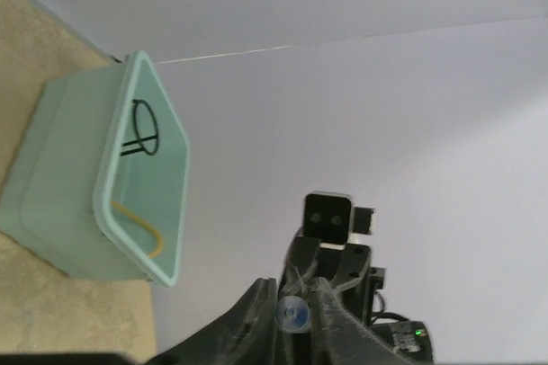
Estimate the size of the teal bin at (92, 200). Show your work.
Actual span ≈ 28.8 cm
Opposite edges: (81, 278), (101, 67)
Span in pixels = sqrt((101 - 81)^2 + (278 - 67)^2) = 212 px
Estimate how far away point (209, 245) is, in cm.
82.1
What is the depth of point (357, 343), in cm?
8.2
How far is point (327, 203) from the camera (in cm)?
32.9
